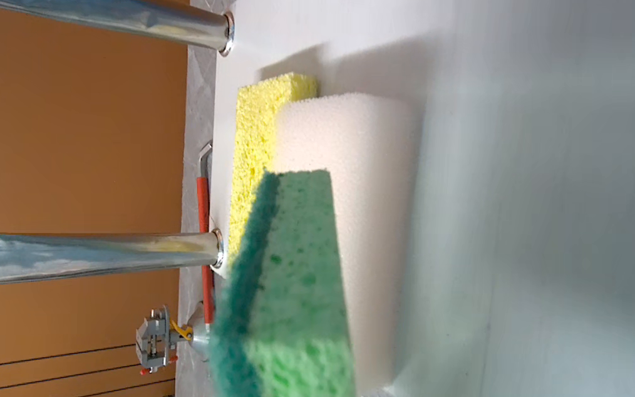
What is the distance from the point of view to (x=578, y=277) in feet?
0.381

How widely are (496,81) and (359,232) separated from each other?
0.066 meters

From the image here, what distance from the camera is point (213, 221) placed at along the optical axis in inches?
14.10

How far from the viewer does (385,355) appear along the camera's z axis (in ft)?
0.554

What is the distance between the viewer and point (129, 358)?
0.702 metres

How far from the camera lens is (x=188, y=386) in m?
0.629

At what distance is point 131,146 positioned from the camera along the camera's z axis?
2.166 ft

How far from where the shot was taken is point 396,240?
16.5cm

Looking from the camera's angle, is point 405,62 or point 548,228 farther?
point 405,62

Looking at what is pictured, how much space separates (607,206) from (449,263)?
0.168 ft

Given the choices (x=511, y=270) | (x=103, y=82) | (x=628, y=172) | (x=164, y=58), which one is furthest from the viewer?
(x=164, y=58)

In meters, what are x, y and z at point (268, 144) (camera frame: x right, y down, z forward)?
(-0.028, -0.027, 0.235)

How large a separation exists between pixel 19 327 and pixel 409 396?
2.209 feet

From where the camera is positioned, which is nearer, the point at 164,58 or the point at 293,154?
the point at 293,154

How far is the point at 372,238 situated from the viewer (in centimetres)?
16.2

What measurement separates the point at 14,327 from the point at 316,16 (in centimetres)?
65.4

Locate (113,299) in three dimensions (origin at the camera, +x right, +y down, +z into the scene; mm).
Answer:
(-340, 156, 677)

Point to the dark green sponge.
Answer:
(295, 347)
